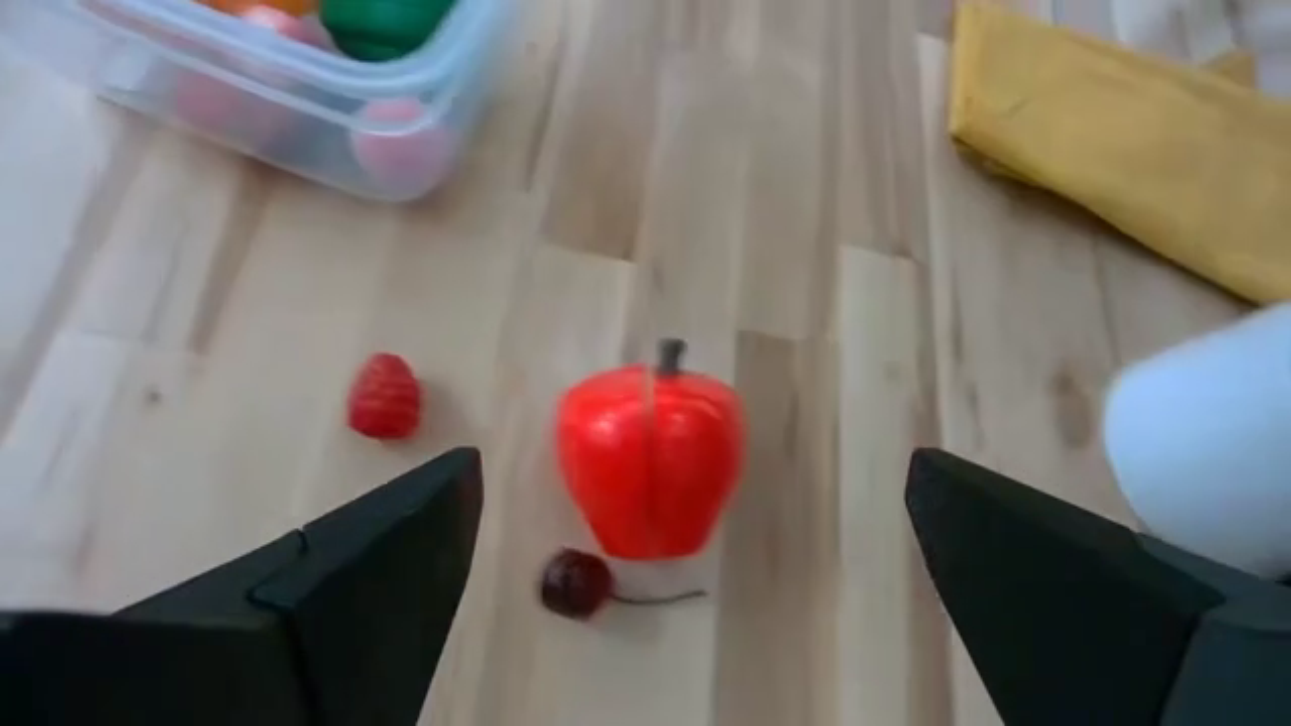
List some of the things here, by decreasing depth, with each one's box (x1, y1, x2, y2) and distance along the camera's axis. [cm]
yellow cloth: [950, 2, 1291, 302]; 32.4 cm
white cup: [1103, 305, 1291, 579]; 23.8 cm
pink toy fruit: [349, 99, 454, 192]; 20.8 cm
pink toy fruit: [175, 6, 317, 149]; 20.5 cm
dark red cherry: [541, 549, 613, 621]; 19.5 cm
clear plastic container: [0, 0, 508, 202]; 18.9 cm
red toy apple: [557, 339, 744, 561]; 18.1 cm

